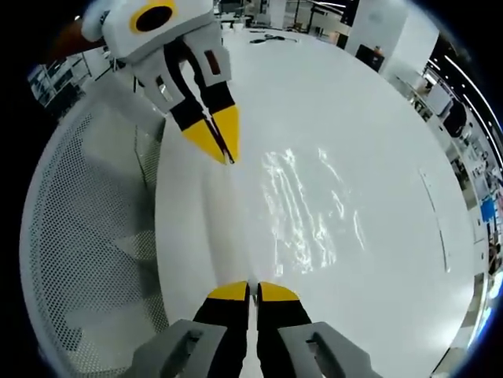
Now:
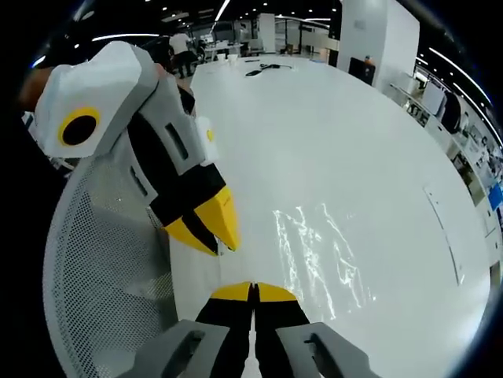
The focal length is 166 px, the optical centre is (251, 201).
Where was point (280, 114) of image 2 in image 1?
[282, 77]
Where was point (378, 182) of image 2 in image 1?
[373, 150]
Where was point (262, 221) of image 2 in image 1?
[256, 164]
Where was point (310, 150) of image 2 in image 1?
[308, 110]
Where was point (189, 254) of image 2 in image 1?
[177, 193]
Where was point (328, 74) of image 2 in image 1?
[335, 54]
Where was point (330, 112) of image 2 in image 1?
[331, 83]
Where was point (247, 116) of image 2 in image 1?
[248, 76]
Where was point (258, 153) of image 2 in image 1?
[257, 105]
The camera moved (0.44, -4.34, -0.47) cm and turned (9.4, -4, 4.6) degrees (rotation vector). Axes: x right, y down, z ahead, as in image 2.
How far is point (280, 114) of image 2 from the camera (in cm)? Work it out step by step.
Same point in image 1: (282, 77)
Lens distortion: too large to triangulate
Estimated depth ≈ 39.6 cm
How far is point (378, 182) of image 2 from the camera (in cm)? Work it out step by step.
Same point in image 1: (373, 150)
Lens distortion: too large to triangulate
Estimated depth ≈ 26.7 cm
